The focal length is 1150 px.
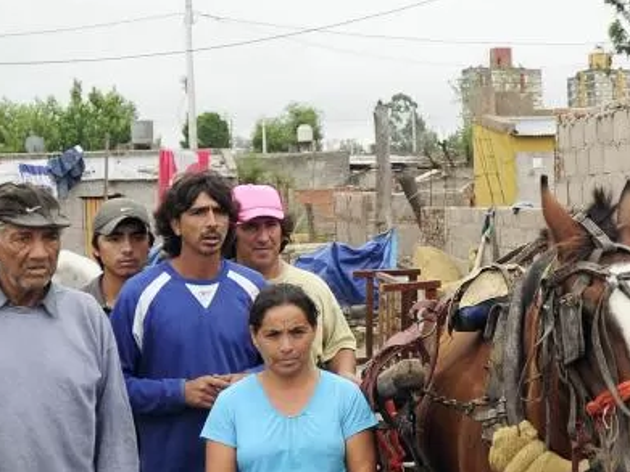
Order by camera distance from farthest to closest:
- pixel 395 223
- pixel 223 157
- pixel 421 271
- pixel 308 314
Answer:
pixel 223 157 → pixel 395 223 → pixel 421 271 → pixel 308 314

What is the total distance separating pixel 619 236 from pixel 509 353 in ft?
1.66

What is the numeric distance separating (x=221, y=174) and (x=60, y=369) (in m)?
1.07

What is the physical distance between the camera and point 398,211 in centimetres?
1970

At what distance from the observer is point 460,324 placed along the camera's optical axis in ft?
13.7

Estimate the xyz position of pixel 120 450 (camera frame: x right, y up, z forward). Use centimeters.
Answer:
(-61, -68, 379)

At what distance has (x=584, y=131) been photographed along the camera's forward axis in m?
9.78

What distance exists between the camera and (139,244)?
5216 mm

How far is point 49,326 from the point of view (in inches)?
146

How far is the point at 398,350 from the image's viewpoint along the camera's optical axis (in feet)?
15.5

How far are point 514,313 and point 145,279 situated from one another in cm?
139

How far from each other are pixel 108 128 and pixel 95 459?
6166 centimetres

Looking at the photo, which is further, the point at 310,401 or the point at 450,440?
the point at 450,440

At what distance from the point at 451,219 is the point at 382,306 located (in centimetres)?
854

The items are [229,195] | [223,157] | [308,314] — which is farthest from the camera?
[223,157]

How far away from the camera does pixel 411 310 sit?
18.4ft

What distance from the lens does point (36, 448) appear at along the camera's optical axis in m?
3.61

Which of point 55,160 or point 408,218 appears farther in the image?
point 55,160

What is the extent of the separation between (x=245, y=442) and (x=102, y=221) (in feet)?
6.55

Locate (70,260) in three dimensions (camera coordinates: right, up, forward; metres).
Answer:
(-1.63, -0.16, 8.08)

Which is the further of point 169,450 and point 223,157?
point 223,157

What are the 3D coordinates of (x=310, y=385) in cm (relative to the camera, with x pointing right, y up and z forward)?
(-1, -46, 358)

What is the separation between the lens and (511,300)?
3.71 meters
